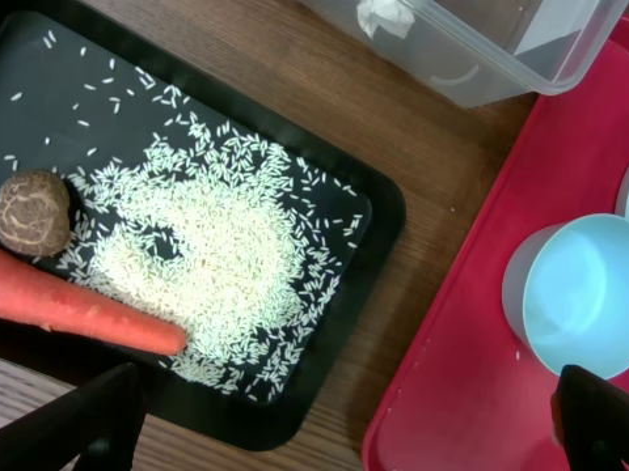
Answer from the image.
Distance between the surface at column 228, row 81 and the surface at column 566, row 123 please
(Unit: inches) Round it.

My estimate is 10 in.

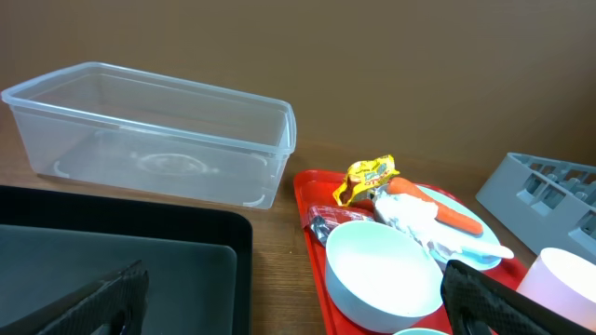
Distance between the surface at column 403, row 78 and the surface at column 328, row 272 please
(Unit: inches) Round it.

My estimate is 18 in.

